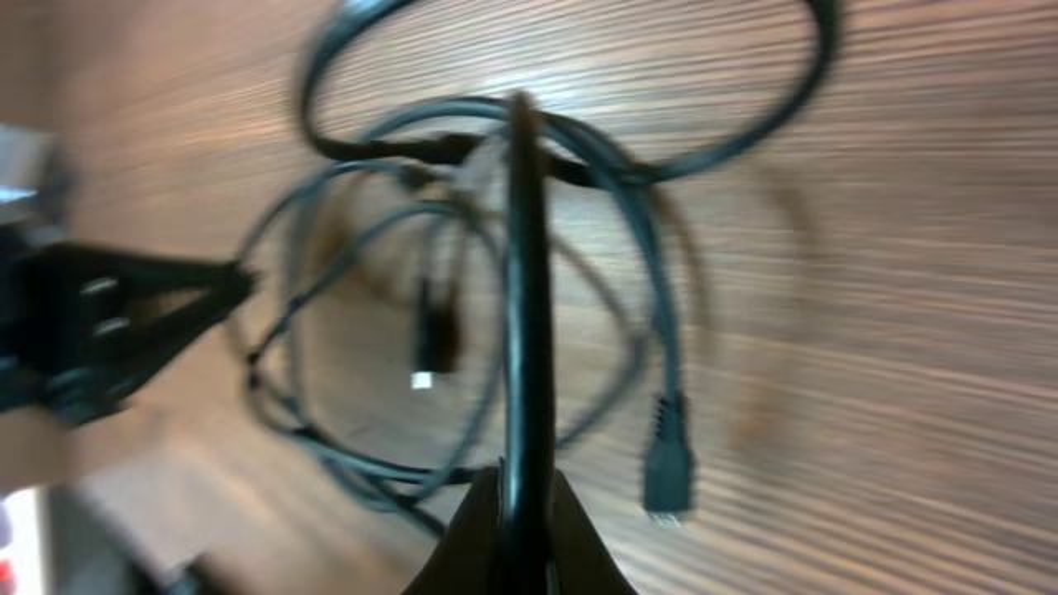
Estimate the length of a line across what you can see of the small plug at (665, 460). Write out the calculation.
Physical size ≈ 1.6 cm
Edges: (645, 460), (693, 460)
Size in pixels = 693 - 645 = 48 px
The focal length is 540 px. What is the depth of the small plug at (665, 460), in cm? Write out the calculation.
Depth = focal length × physical size / size in pixels = 540 × 1.6 / 48 = 18.0 cm
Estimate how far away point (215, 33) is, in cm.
37.5
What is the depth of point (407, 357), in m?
0.273
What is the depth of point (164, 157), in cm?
44.4
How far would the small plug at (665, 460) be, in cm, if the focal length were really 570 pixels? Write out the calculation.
Depth = focal length × physical size / size in pixels = 570 × 1.6 / 48 = 19.0 cm
